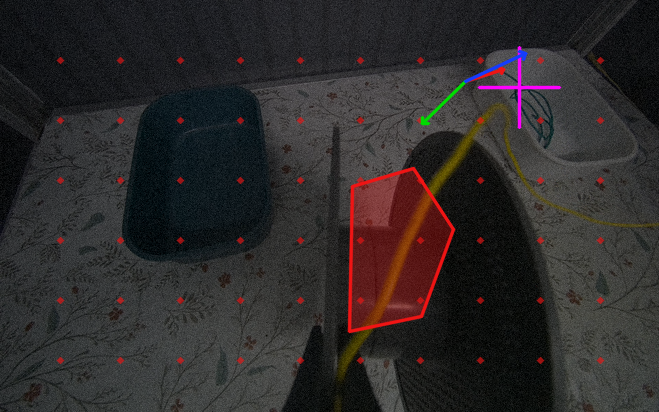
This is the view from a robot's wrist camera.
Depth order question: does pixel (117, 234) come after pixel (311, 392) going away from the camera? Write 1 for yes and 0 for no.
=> 1
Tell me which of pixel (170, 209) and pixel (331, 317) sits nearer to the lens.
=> From the camera's viewpoint, the closer of pixel (170, 209) and pixel (331, 317) is pixel (331, 317).
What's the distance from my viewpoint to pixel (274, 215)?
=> The depth of pixel (274, 215) is 34.0 cm.
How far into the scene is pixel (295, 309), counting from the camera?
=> Pixel (295, 309) sits 28.9 cm from the camera.
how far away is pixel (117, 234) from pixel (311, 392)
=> The distance from pixel (311, 392) to pixel (117, 234) is 38.5 cm.
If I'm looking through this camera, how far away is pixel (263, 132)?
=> The camera is separated from pixel (263, 132) by 32.0 cm.
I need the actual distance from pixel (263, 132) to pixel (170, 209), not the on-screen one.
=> Between pixel (263, 132) and pixel (170, 209), the distance is 16.8 cm.
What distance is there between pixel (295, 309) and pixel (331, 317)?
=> Going straight from pixel (295, 309) to pixel (331, 317) covers 23.9 cm.
